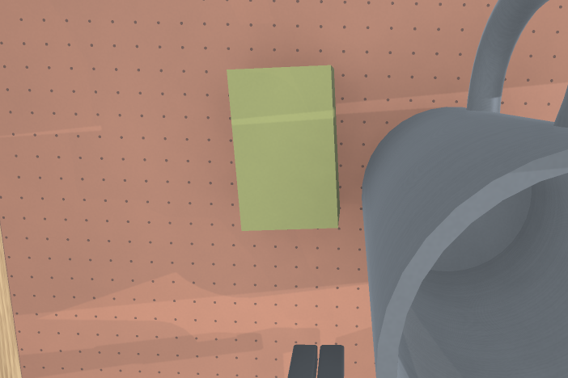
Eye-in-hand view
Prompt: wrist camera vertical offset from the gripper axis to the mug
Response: up 4.9 centimeters

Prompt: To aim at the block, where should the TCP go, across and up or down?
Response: left 1.0 centimeters, up 8.1 centimeters

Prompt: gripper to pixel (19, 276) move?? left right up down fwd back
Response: left 12.4 centimeters, up 2.3 centimeters, forward 1.7 centimeters

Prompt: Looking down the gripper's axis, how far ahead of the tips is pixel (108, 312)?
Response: ~1.6 centimeters

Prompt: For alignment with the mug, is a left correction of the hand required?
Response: no

